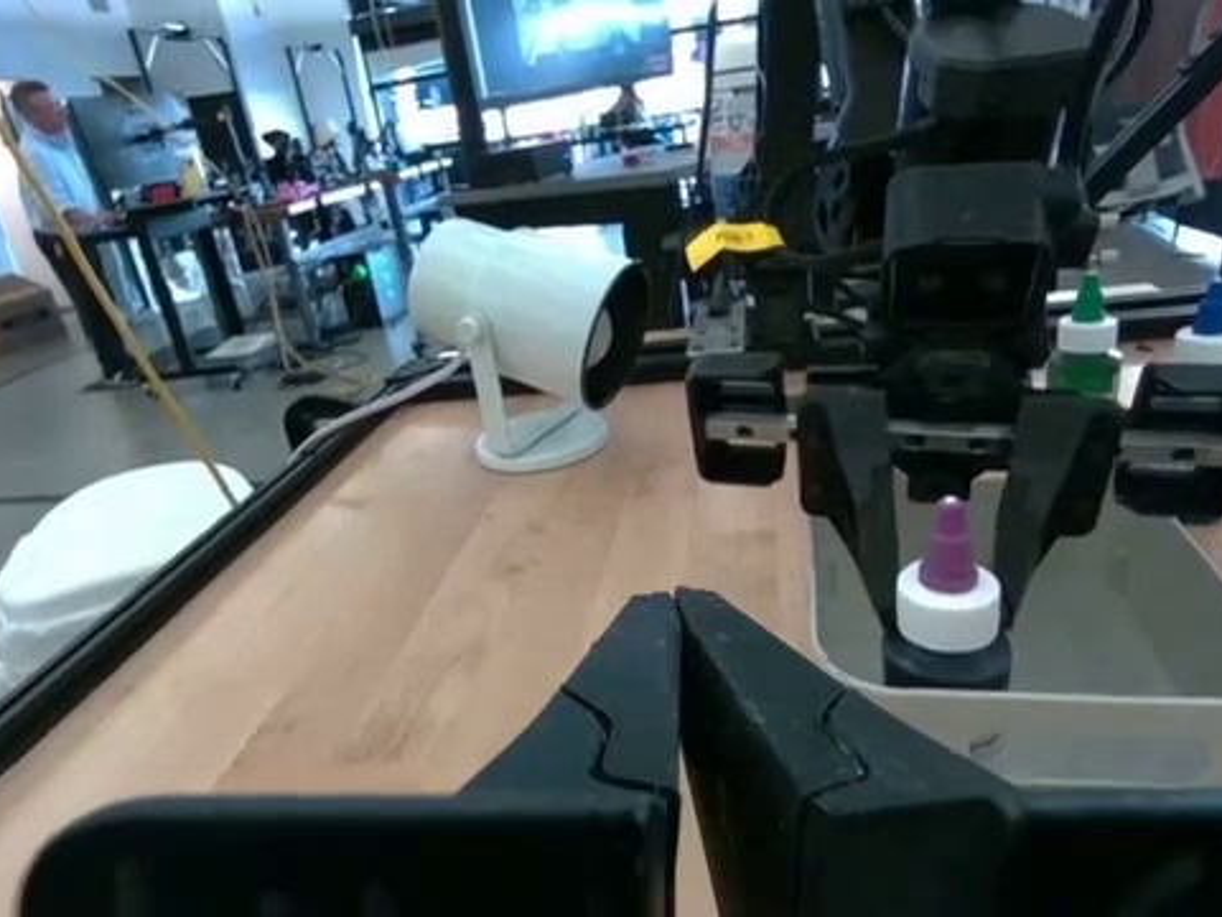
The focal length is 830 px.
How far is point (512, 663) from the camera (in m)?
0.406
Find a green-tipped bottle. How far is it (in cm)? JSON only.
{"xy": [1083, 368], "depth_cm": 45.2}
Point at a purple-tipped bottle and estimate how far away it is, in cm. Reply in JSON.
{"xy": [948, 650], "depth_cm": 23.4}
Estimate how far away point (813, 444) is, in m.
0.281
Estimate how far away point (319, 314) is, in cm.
455.4
